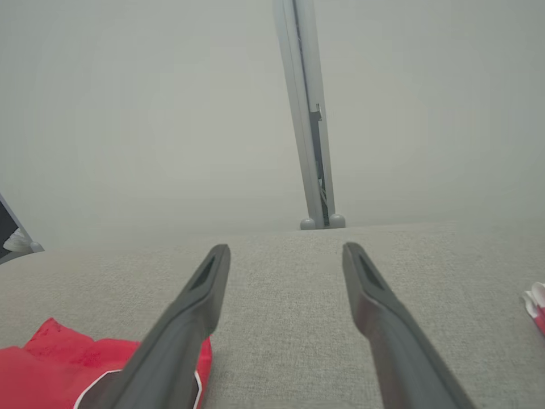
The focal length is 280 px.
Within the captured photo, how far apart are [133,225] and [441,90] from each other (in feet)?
2.798

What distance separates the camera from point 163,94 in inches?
26.29

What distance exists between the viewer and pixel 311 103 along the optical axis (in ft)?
2.013

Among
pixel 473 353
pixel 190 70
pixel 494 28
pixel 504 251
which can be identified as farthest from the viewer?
pixel 190 70

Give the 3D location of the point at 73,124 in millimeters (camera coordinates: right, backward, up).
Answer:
(-519, -752, 207)

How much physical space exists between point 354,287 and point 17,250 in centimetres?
167.9

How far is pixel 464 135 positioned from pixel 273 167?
41.0 cm

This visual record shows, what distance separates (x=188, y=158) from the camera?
2.361 feet

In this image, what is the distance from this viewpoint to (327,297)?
26.7cm

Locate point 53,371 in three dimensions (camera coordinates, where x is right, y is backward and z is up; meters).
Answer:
(-0.168, -0.204, -0.128)

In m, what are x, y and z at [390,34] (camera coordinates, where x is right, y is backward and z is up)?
(0.218, -0.528, 0.314)

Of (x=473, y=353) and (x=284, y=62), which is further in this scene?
(x=284, y=62)

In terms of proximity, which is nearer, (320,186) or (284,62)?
(284,62)

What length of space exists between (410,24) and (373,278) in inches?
23.30

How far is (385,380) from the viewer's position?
6.5 cm

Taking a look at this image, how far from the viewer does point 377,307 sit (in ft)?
0.250

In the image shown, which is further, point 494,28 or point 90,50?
point 90,50

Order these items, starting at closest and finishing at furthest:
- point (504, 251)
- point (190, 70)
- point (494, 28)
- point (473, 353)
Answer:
point (473, 353)
point (504, 251)
point (494, 28)
point (190, 70)

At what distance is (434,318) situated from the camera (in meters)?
0.221

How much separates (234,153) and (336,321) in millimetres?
525

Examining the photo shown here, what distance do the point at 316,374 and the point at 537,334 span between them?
170 mm

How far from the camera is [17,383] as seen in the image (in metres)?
0.198

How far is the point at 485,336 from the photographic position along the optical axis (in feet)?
0.648
